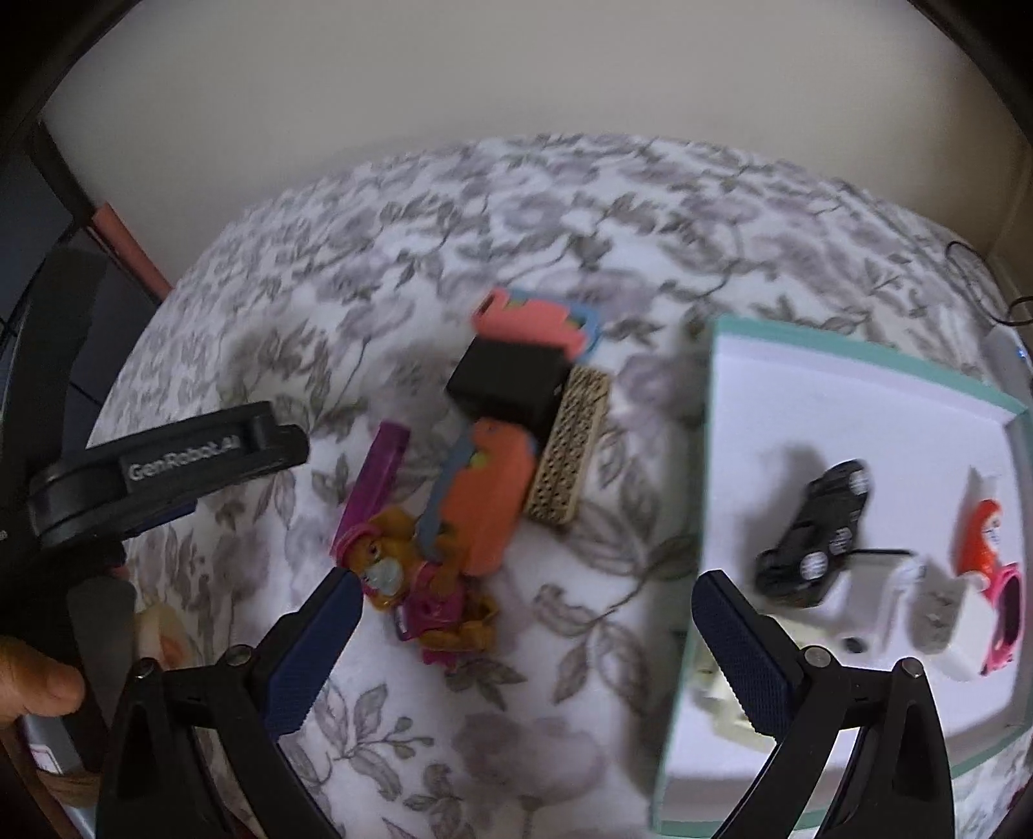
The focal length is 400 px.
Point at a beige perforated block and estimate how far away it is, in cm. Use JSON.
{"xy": [572, 452], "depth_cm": 17.8}
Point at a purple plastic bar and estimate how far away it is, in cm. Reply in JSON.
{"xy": [374, 485], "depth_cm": 19.8}
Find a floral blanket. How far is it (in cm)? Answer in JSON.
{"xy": [387, 272], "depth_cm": 29.2}
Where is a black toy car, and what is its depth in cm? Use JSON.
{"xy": [817, 535], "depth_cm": 12.3}
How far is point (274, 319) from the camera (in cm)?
30.7
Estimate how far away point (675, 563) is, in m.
0.162
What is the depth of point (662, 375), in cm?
20.1
